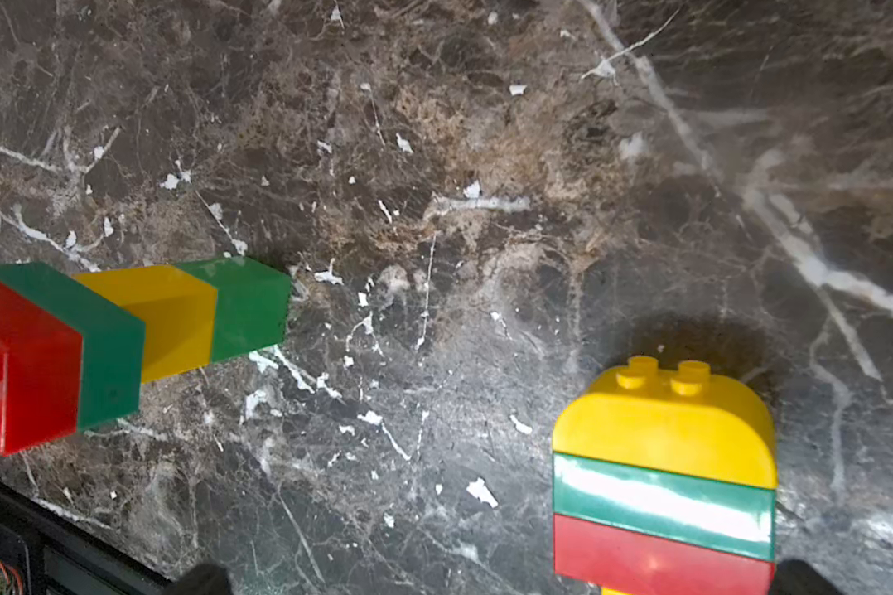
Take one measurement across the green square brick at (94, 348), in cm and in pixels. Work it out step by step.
Actual span ~ 6.2 cm
Edges: (44, 264), (133, 413)
Span in pixels = sqrt((133 - 44)**2 + (413 - 264)**2) = 174 px
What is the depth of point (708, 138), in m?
0.175
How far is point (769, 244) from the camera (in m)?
0.171
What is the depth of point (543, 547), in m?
0.217
